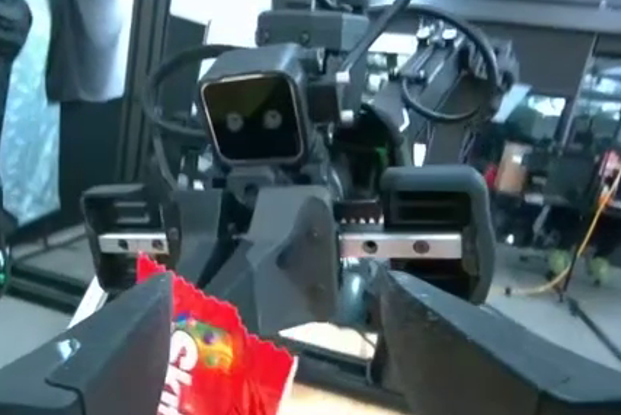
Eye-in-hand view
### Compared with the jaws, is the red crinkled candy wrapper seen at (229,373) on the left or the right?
left

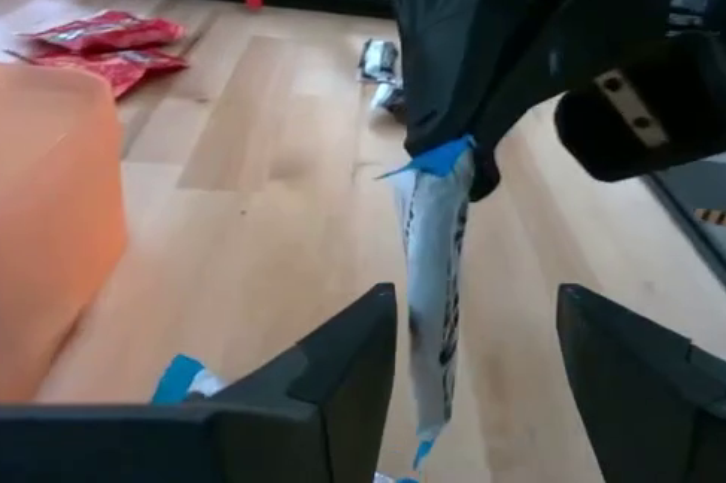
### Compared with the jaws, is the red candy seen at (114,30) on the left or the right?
left

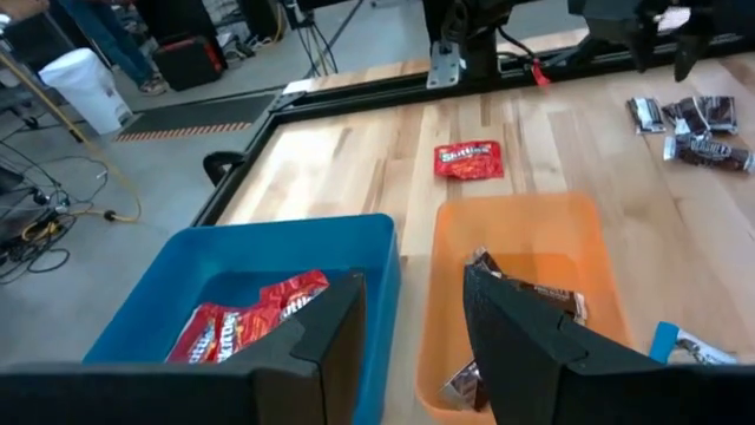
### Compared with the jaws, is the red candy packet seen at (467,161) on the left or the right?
right

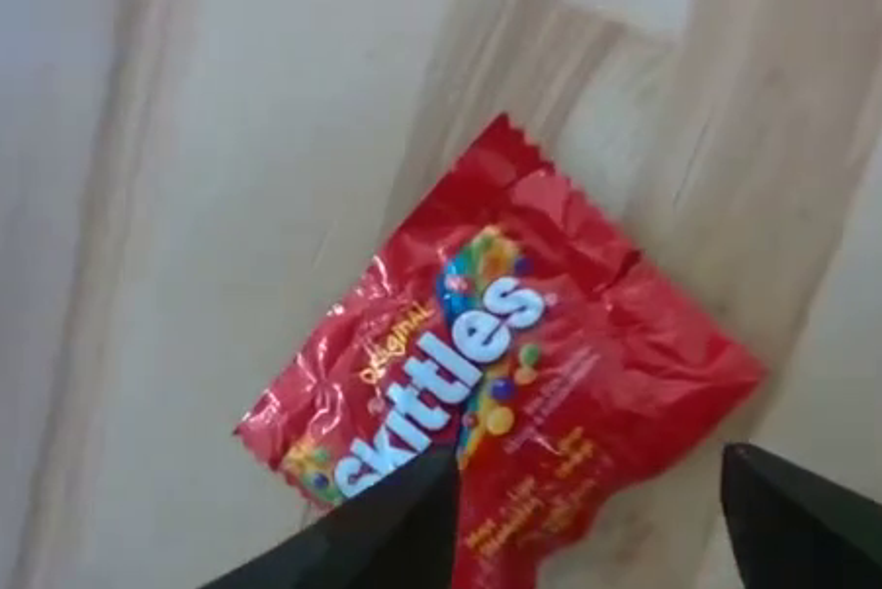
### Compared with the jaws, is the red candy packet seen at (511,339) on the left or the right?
left

